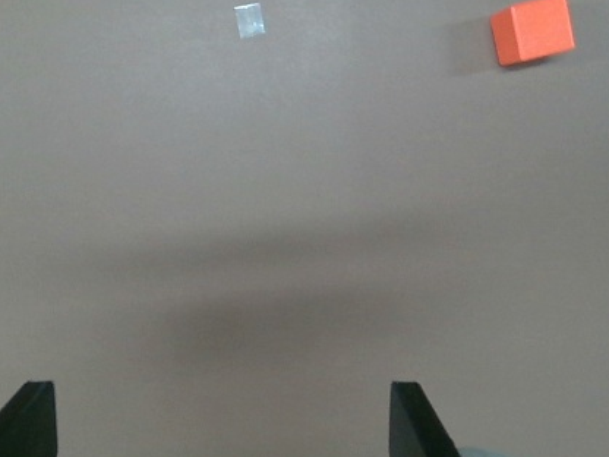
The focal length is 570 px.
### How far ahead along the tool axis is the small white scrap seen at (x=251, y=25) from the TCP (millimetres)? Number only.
391

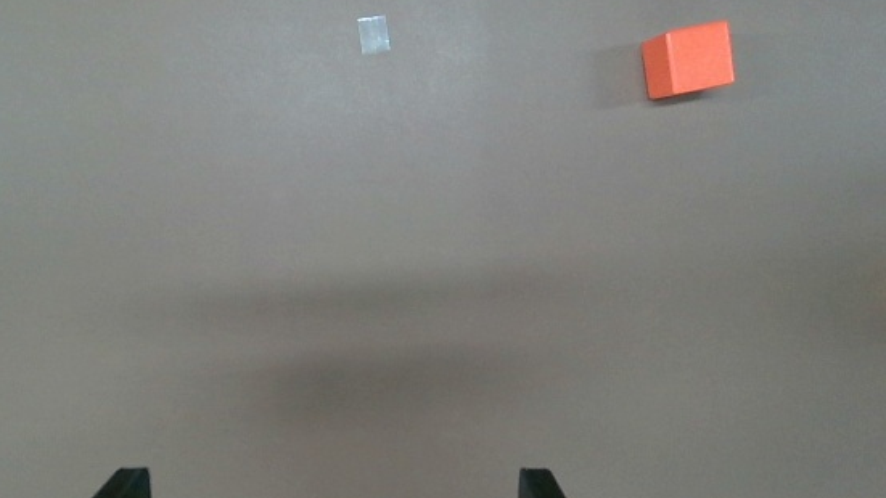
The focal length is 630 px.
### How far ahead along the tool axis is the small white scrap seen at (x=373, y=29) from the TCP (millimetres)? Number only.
383

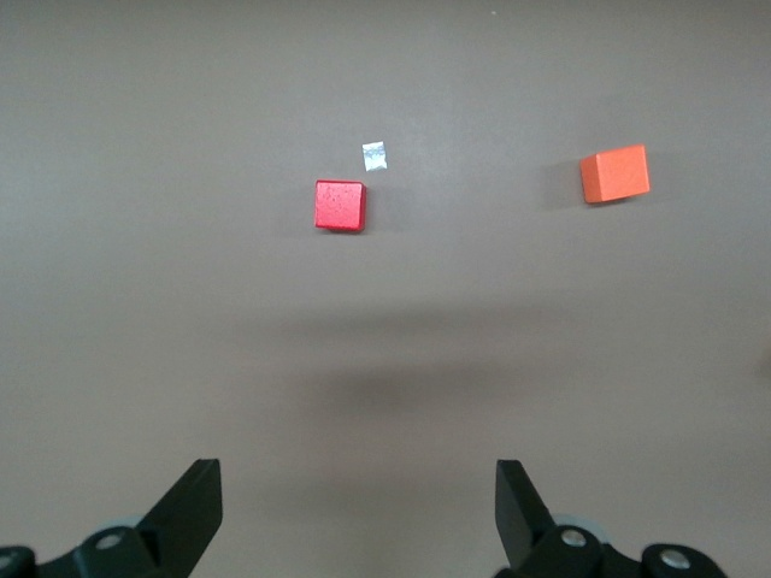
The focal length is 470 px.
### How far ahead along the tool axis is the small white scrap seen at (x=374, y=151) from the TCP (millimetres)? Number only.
378

